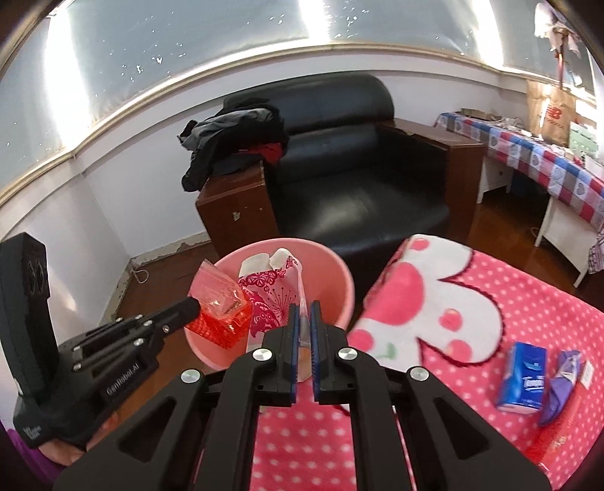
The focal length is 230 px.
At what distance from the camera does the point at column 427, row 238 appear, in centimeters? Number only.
31.9

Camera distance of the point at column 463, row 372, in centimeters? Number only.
17.5

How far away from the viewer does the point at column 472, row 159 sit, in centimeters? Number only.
55.8

